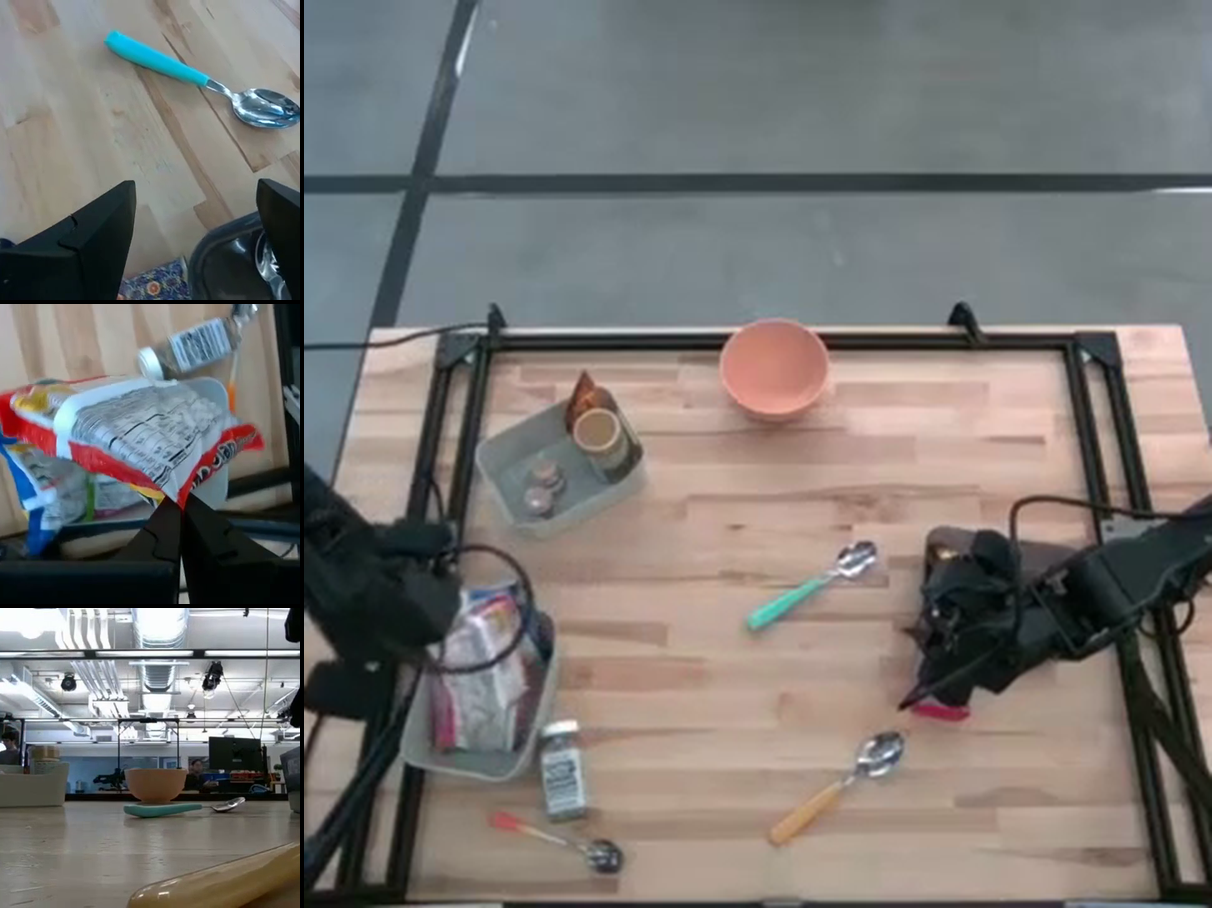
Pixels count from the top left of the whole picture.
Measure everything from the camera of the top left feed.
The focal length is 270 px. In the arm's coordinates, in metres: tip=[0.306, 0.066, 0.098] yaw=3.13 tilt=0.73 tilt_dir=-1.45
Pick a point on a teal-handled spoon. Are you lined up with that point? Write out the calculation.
Teal-handled spoon: at (198, 79)
Where the gripper would land if lowered vertically: (206, 221)
Gap right in the image ≈ -0.002 m
Gap up in the image ≈ 0.122 m
Image right, in the arm's axes = (cos(yaw), sin(yaw)) = (cos(3.13), sin(3.13)) = (-1.000, 0.012)
Image up, in the arm's axes = (-sin(yaw), cos(yaw)) = (-0.012, -1.000)
Move = gap right × image right + gap up × image up = -0.002 × (-1.000, 0.012) + 0.122 × (-0.012, -1.000) = (0.001, -0.122) m
Goal = tip + move = (0.306, 0.066) + (0.001, -0.122) = (0.307, -0.056) m
Distance to move = √(0.001² + (-0.122)²) = 0.122 m
Lined up (within 0.02 m)? 0.122 ≥ 0.02, so no
